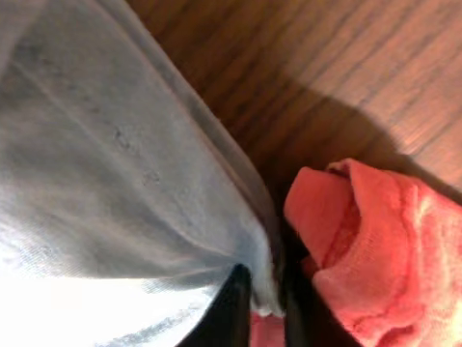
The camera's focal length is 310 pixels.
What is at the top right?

A brown wooden surface

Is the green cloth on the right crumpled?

The cloth on the right is crumpled, but it's red, not green.

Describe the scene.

A grey piece of fabric lies on a brown wooden surface on the left, with a crumpled red cloth on the right. Dark gripper tips are at the bottom edge, close to both fabrics. The lower left of the picture is very bright.

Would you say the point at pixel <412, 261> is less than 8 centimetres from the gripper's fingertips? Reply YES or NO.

YES

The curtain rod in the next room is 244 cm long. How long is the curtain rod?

244 cm

